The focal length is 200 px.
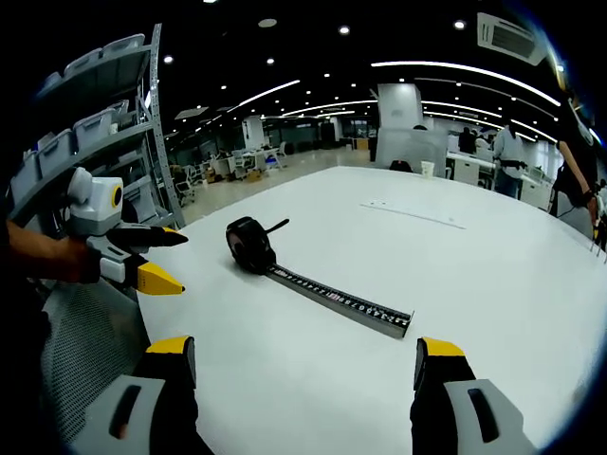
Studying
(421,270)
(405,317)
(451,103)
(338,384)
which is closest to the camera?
(338,384)

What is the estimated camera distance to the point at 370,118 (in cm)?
485.5

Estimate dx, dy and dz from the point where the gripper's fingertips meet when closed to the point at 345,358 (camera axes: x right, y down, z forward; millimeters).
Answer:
(37, 59, 55)

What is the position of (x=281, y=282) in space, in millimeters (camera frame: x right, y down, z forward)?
(-38, 60, 297)

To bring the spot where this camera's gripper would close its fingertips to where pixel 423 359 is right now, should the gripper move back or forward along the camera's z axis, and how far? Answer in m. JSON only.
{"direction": "back", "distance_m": 0.051}

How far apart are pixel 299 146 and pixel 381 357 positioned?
19.561ft

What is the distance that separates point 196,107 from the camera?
3.700 m

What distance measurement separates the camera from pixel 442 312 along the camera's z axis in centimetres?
20.6

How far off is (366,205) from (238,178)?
4.711 m

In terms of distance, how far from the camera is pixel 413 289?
0.825 ft

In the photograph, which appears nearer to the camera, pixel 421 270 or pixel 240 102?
pixel 421 270

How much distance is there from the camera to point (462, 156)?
2444mm

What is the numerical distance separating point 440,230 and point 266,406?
45.7 centimetres

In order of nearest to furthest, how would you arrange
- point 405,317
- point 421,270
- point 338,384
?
1. point 338,384
2. point 405,317
3. point 421,270

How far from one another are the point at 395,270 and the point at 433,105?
6.846 m

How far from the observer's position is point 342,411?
129 mm

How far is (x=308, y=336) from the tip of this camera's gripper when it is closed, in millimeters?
98

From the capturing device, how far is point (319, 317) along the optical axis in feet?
0.774

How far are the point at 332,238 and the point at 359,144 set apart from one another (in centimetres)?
573.3

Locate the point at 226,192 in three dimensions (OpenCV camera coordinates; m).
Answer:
(-1.628, -1.005, 3.759)

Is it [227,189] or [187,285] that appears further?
[227,189]

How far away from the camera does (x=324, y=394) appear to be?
148 millimetres

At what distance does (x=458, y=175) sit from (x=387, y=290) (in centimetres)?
346.0

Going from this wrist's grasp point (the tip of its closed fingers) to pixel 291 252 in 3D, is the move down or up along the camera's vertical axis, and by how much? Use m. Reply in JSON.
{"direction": "up", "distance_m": 0.043}

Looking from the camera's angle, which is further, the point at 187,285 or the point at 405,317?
the point at 187,285

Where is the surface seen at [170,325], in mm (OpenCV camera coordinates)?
(-203, 124, 230)

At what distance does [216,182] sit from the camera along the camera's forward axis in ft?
15.672
